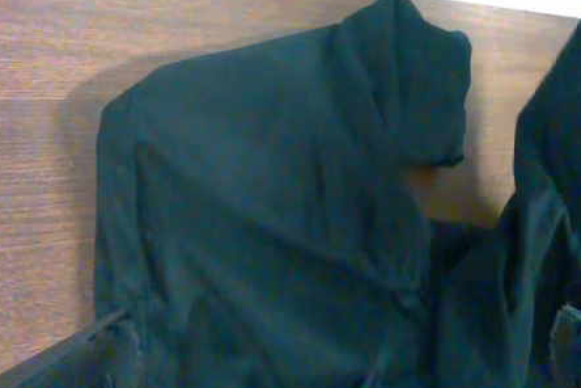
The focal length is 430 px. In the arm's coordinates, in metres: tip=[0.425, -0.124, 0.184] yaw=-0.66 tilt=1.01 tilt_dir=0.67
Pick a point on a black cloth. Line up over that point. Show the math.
Black cloth: pixel (313, 306)
Going straight down, the gripper lands at: (231, 383)
Error right in the picture ≈ 0.045 m
Error up in the picture ≈ 0.048 m
Picture right, in the arm's axes = (cos(yaw), sin(yaw)) = (cos(-0.66), sin(-0.66)) = (0.790, -0.613)
Picture up, in the arm's axes = (-sin(yaw), cos(yaw)) = (0.613, 0.790)
Move = error right · picture right + error up · picture up = 0.045 · (0.790, -0.613) + 0.048 · (0.613, 0.790) = (0.065, 0.010) m
New position = tip + move = (0.425, -0.124) + (0.065, 0.010) = (0.490, -0.114) m
Length of the move = √(0.065² + 0.010²) = 0.066 m
Lined up to begin with (within 0.02 m)? 0.066 ≥ 0.02, so no
